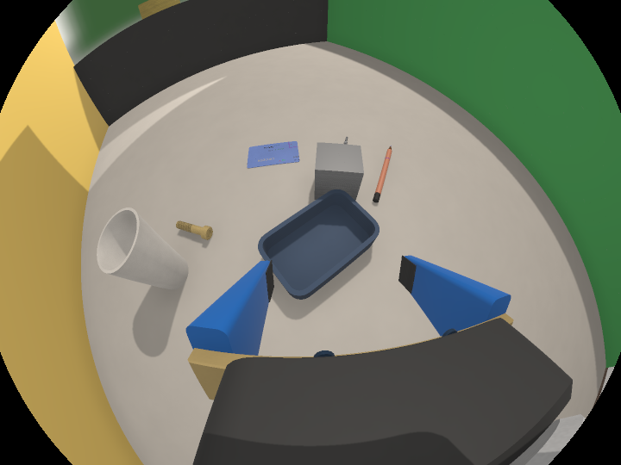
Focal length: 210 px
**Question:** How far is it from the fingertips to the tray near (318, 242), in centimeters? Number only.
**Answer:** 13.1

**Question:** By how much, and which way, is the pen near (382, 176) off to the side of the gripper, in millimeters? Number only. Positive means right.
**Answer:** 98

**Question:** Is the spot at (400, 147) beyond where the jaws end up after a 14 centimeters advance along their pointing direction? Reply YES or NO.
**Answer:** YES

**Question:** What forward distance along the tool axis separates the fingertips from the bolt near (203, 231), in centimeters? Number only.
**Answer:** 12.9

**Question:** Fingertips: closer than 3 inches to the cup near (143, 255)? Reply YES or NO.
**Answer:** NO

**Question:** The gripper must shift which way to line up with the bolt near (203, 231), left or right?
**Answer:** left

